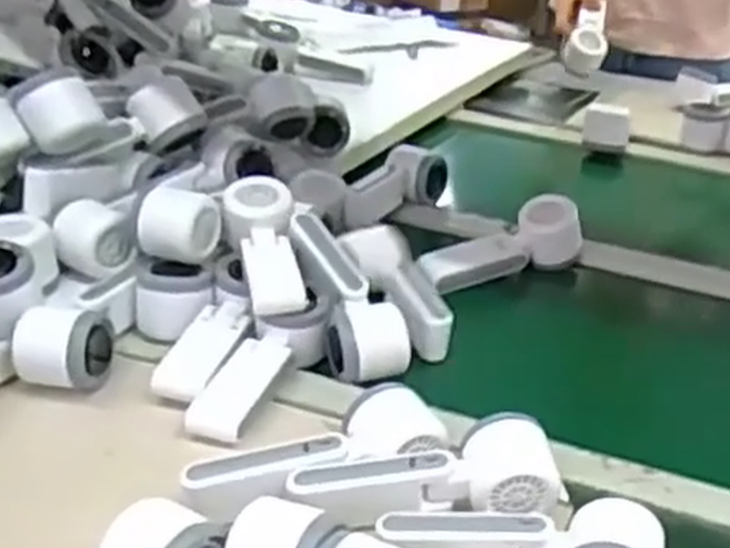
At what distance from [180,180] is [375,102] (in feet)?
1.615

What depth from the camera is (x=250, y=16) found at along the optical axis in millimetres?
1662

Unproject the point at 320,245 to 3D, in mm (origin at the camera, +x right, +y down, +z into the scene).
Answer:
(-36, -23, 839)

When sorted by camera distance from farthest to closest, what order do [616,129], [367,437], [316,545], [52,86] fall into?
[616,129]
[52,86]
[367,437]
[316,545]

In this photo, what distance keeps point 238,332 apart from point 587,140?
2.231ft

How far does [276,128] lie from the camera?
1102 millimetres

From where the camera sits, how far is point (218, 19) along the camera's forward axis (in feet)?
5.427

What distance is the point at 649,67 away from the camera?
1.652 m

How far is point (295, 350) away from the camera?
795mm

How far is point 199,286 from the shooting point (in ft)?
2.769

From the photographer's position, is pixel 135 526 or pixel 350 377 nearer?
pixel 135 526

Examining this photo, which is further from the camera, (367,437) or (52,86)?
(52,86)

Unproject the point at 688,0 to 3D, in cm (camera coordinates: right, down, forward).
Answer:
(54.1, -46.0, 161.6)

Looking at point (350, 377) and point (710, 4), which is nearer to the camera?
point (350, 377)

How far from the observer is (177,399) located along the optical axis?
2.451 ft

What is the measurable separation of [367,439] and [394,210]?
47.4 cm

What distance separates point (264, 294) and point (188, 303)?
92 mm

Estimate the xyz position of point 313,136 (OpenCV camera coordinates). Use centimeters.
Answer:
(-5.3, -14.9, 111.0)

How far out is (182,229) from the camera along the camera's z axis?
0.843 metres

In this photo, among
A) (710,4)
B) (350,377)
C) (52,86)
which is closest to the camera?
(350,377)

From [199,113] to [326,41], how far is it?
64.7cm

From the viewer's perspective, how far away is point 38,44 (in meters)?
1.120

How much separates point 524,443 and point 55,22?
2.486 ft
